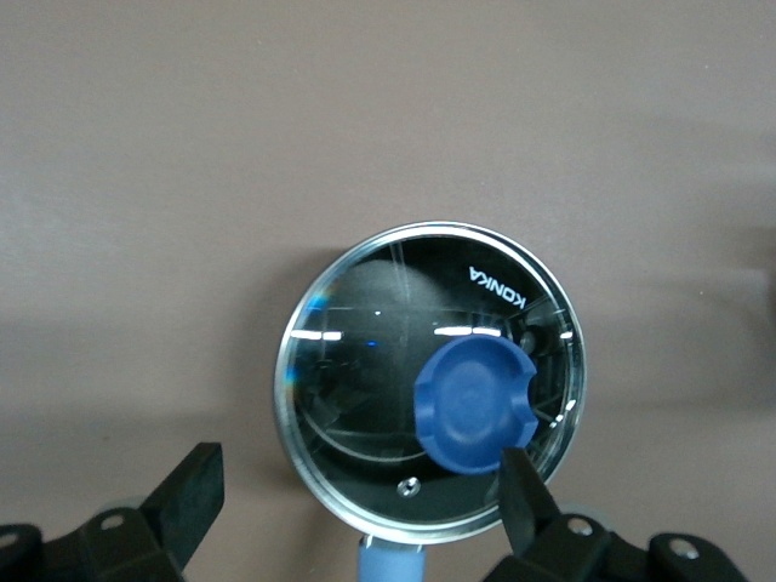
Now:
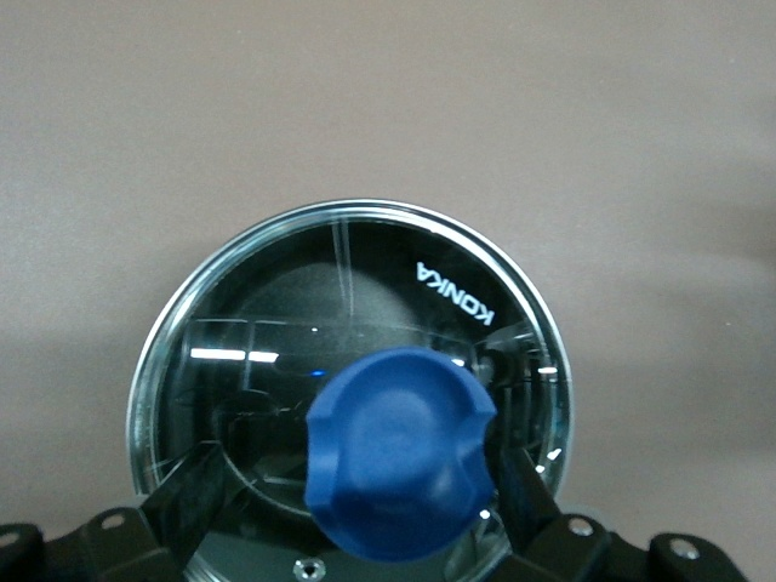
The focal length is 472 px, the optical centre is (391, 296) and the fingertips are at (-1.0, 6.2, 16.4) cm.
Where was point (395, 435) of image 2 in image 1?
[469, 391]
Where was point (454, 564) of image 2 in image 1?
[492, 492]
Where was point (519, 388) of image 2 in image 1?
[555, 355]
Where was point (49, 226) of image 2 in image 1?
[155, 243]
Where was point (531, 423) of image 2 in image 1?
[553, 380]
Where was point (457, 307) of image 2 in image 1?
[500, 297]
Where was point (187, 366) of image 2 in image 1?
[305, 354]
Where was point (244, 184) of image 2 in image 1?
[306, 199]
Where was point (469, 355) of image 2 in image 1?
[504, 327]
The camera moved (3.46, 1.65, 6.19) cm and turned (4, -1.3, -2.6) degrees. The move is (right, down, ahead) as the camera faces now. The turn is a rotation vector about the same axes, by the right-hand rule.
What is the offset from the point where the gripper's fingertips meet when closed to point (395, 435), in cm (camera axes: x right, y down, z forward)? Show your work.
Match in image 1: (469, 391)
Lens distortion: small
With the camera's turn undone = (469, 391) rotated by (-4, 1.3, 2.6) degrees = (476, 430)
Parallax in x = 476 - 395 = 81 px
Pixels from centre = 476 - 391 = 85 px
Depth = (focal length * move right - pixels from centre * move ahead) / parallax = (472 * 3.46 - 85 * 6.19) / 81 = (1633.12 - 526.15) / 81 = 1106.97 / 81 = 13.7 cm
Right of the camera = (x - centre x) * depth / focal length = (395 - 391) * 13.7 / 472 = 0.1 cm
Down from the camera = (y - centre y) * depth / focal length = (435 - 296) * 13.7 / 472 = 4.0 cm
From the fingertips = (right, down, depth) - fingertips = (0.1, 4.0, 13.7) - (-1.0, 6.2, 16.4) = (1.1, -2.2, -2.7) cm
Would the fingertips close on that exact spot? no
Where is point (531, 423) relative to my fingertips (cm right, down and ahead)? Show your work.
Match in image 1: (553, 380)
Lens distortion: small
With the camera's turn undone = (553, 380) rotated by (-4, 1.3, 2.6) degrees = (563, 423)
Parallax in x = 563 - 531 = 32 px
Pixels from centre = 563 - 391 = 172 px
Depth = (focal length * move right - pixels from centre * move ahead) / parallax = (472 * 3.46 - 172 * 6.19) / 32 = (1633.12 - 1064.68) / 32 = 568.44 / 32 = 17.8 cm
Right of the camera = (x - centre x) * depth / focal length = (531 - 391) * 17.8 / 472 = 5.3 cm
Down from the camera = (y - centre y) * depth / focal length = (423 - 296) * 17.8 / 472 = 4.8 cm
From the fingertips = (right, down, depth) - fingertips = (5.3, 4.8, 17.8) - (-1.0, 6.2, 16.4) = (6.3, -1.4, 1.4) cm
Would the fingertips close on that exact spot? no
